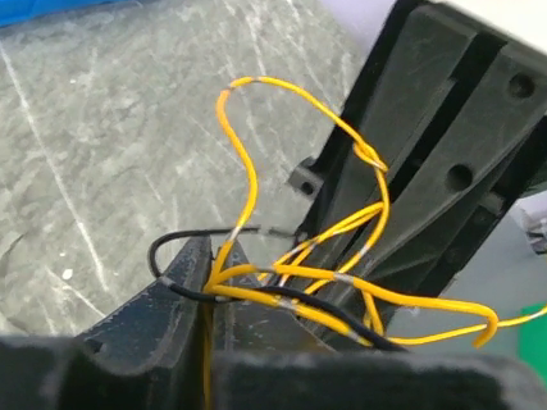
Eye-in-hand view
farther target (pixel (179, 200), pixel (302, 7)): pixel (302, 7)
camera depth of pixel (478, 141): 17.4cm
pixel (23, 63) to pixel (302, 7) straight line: 38.9cm
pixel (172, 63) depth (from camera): 54.3cm
